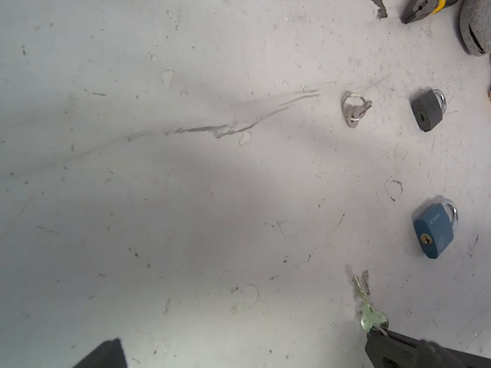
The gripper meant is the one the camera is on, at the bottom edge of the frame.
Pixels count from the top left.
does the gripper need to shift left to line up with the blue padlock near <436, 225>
No

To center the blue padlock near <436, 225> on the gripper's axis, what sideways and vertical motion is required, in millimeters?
Right by 152 millimeters / down by 59 millimeters

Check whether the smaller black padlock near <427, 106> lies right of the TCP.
Yes

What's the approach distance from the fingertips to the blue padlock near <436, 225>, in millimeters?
164 millimeters

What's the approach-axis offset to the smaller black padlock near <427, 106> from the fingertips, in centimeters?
23.0 centimeters

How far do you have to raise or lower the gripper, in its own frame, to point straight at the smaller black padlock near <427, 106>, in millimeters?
Up by 28 millimeters

